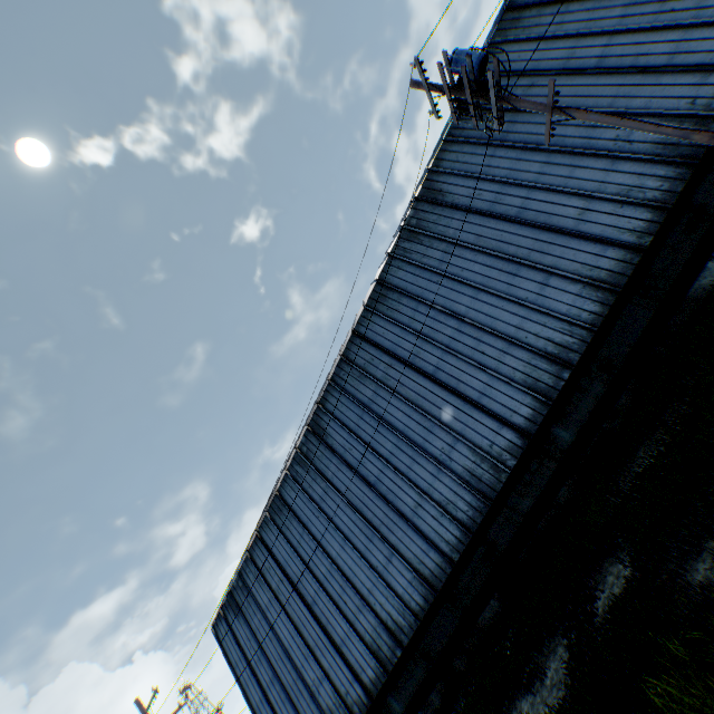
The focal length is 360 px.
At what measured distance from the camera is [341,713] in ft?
52.1

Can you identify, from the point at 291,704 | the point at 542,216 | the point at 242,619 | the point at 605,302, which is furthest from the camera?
the point at 242,619

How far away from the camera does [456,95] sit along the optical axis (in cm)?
948

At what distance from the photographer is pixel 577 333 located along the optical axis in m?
12.5

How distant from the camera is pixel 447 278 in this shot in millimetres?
15719

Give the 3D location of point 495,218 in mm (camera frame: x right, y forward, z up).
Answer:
(5754, 14789, 5754)

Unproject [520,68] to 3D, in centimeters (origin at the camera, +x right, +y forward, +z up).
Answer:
(689, 1505, 1216)

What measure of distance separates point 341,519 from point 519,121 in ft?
63.3

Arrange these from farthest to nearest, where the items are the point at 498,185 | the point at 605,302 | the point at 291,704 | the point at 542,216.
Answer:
the point at 291,704, the point at 498,185, the point at 542,216, the point at 605,302

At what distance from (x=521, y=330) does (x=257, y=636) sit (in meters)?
21.0

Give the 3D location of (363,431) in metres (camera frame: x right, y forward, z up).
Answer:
(0.30, 17.28, -3.59)

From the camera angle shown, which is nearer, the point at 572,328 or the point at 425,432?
the point at 572,328

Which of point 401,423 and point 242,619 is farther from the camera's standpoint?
point 242,619

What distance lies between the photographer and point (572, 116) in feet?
27.2

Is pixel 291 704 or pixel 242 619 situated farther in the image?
pixel 242 619

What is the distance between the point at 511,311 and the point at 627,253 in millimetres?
3978

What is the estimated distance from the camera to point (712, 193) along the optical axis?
10.9 metres

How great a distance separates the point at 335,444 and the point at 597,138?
16.6 meters

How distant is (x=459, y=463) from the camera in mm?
14289

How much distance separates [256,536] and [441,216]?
19944 mm

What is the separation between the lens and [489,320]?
566 inches

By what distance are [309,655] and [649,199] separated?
23.7 m

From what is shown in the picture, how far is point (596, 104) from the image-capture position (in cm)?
1311
